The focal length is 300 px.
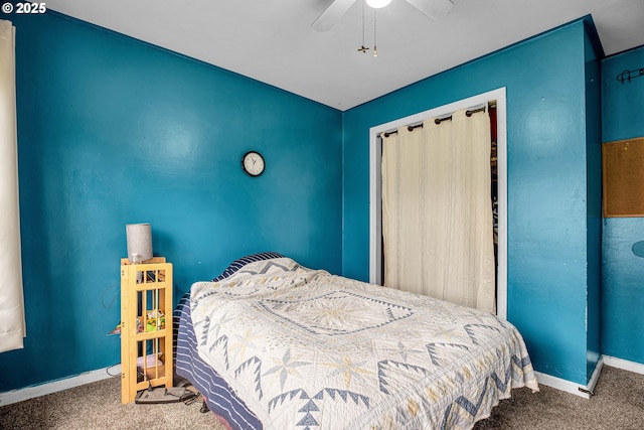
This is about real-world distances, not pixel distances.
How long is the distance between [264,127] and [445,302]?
2.37 metres

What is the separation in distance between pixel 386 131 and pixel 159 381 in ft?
10.3

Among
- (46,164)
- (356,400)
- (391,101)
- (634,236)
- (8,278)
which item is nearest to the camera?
(356,400)

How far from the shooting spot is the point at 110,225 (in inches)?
89.8

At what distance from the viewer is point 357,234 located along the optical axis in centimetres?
375

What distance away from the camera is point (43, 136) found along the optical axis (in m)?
2.05

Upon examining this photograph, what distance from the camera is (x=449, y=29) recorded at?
89.5 inches

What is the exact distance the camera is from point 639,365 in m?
2.43

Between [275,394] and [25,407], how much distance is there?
6.21 feet

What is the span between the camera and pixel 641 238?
2430mm

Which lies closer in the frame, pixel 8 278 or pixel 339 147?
pixel 8 278

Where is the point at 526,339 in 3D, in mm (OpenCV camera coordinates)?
(1621, 988, 2412)

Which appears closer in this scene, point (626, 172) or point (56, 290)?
point (56, 290)

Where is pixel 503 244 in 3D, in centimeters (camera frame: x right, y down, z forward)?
(151, 24, 253)

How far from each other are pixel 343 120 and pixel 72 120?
2804 mm

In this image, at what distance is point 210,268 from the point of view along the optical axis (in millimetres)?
2775

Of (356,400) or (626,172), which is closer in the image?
(356,400)

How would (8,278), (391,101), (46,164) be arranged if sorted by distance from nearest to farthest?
(8,278) → (46,164) → (391,101)

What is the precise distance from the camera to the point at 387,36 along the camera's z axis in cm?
237

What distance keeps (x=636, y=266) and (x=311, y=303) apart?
8.64 feet

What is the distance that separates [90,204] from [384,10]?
2.49m

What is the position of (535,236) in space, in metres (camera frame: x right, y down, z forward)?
(1.65, 0.16, 2.36)

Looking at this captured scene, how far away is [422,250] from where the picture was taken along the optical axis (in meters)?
3.08
